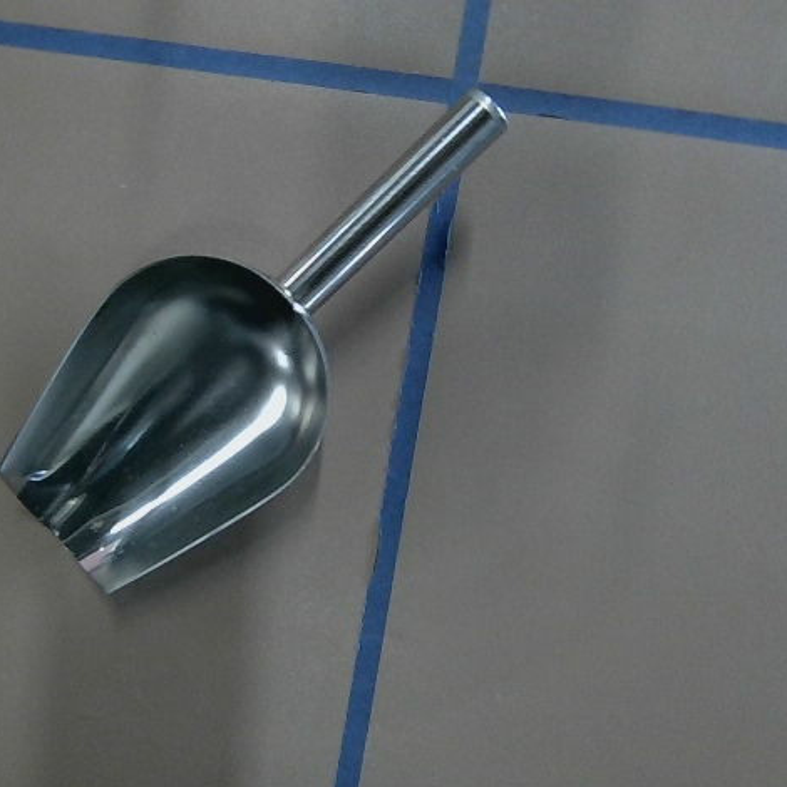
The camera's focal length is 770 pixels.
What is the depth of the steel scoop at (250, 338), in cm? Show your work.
Actual span: about 21.8 cm
Opposite edges: (56, 533), (489, 99)
Span in the image = sqrt((489 - 56)^2 + (533 - 99)^2) = 613 px
Depth = focal length * actual span / span in the image = 770 * 21.8 / 613 = 27.4 cm
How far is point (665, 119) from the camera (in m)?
0.293
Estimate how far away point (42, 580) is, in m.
0.314
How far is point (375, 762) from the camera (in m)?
0.313
